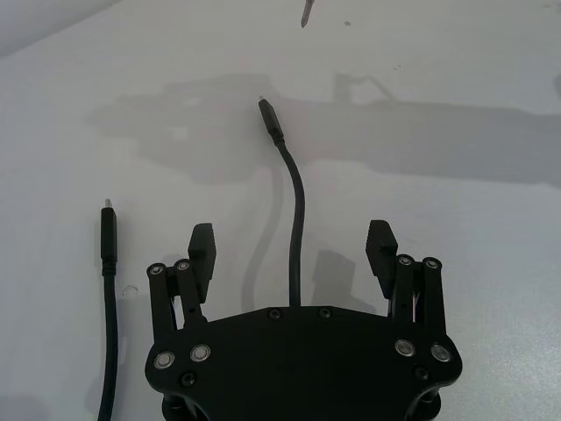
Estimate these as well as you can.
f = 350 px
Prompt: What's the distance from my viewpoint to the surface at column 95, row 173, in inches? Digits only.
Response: 9.9

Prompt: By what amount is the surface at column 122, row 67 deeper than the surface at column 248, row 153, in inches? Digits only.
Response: 2.1

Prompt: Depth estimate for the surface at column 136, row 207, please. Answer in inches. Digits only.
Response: 9.4

